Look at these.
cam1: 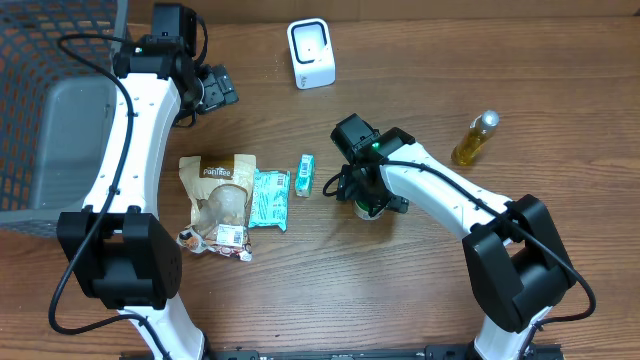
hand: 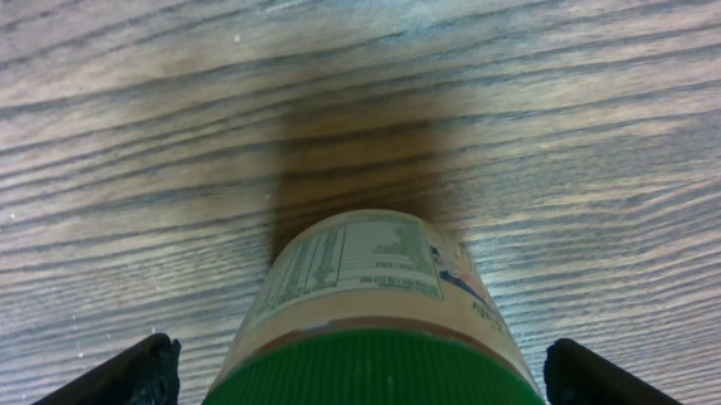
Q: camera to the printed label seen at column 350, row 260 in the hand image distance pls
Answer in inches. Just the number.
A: 3.4
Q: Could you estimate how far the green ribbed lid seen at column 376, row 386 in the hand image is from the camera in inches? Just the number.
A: 2.2
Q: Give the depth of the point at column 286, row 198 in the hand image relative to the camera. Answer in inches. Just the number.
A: 4.8
